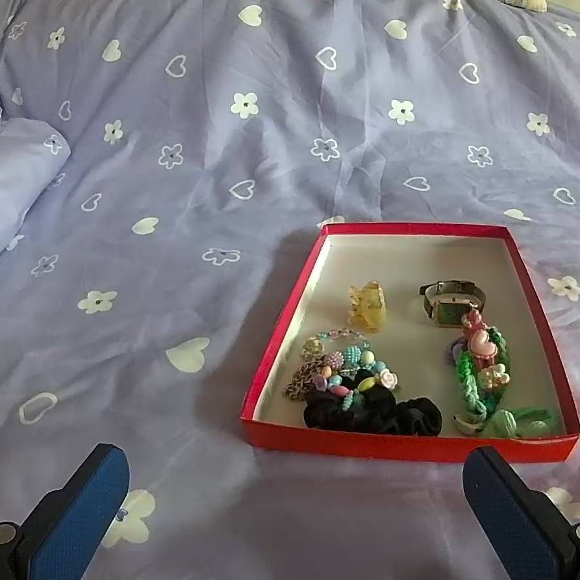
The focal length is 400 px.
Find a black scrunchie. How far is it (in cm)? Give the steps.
Position in the image: (380, 415)
Opposite edges: (306, 404), (440, 412)
Size in pixels = √((440 - 306)² + (412 - 404)²) = 134 px
Real size ≈ 8.5 cm
Depth = focal length · real size / size in pixels = 400 · 8.5 / 134 = 25.4 cm
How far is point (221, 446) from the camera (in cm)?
24.8
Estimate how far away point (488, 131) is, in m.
0.54
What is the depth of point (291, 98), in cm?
53.2
